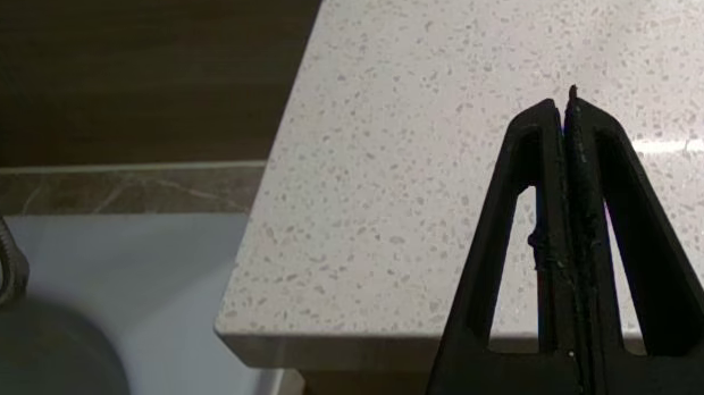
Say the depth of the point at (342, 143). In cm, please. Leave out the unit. 38
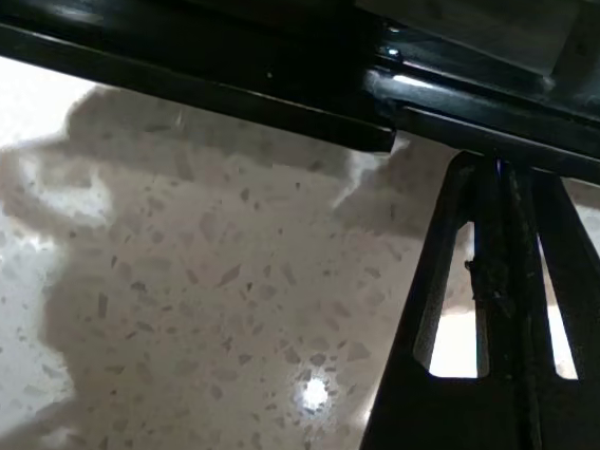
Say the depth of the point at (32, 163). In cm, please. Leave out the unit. 15
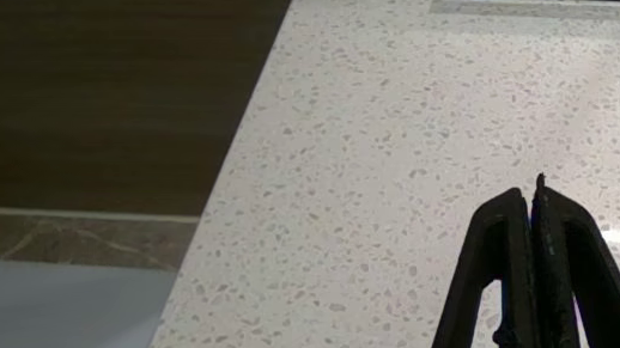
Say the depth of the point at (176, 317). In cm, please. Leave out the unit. 35
